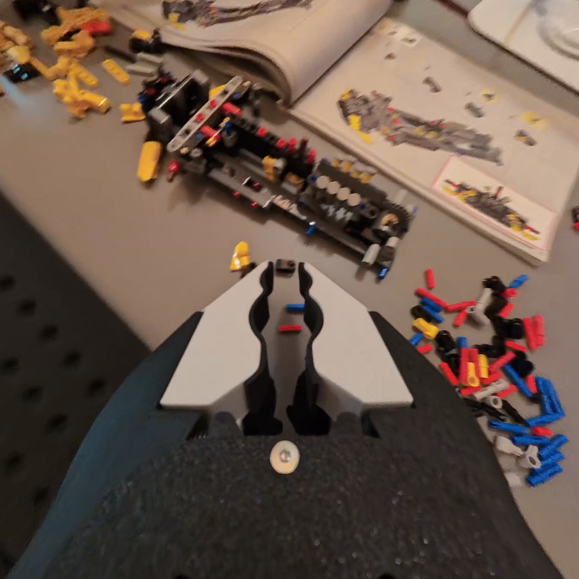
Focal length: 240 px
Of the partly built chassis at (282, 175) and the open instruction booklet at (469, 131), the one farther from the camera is the open instruction booklet.
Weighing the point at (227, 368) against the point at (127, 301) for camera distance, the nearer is the point at (227, 368).
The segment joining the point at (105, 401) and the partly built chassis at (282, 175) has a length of 7.5 inches.
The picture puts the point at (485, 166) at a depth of 9.0 inches.
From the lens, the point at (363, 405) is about 2.5 inches away.
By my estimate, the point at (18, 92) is 8.4 inches from the camera.
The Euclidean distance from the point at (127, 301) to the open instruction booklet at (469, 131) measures 13.4 inches.
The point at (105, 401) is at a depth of 5.2 inches.
